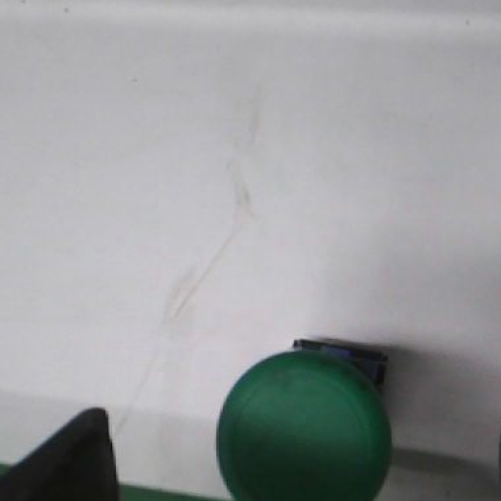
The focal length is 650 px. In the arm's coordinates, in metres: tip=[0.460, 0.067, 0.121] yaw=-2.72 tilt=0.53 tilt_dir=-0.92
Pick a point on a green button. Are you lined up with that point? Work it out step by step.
Green button: at (303, 431)
Spot straight below the gripper: (333, 437)
Gap right in the picture ≈ -0.006 m
Gap up in the picture ≈ 0.002 m
Picture right, in the arm's axes = (cos(yaw), sin(yaw)) = (cos(-2.72), sin(-2.72)) = (-0.912, -0.409)
Picture up, in the arm's axes = (-sin(yaw), cos(yaw)) = (0.409, -0.912)
Move = gap right × picture right + gap up × picture up = -0.006 × (-0.912, -0.409) + 0.002 × (0.409, -0.912) = (0.006, 0.001) m
New position = tip + move = (0.460, 0.067) + (0.006, 0.001) = (0.466, 0.068) m
Length of the move = √(0.006² + 0.001²) = 0.006 m
Lined up (within 0.02 m)? 0.006 < 0.02, so yes
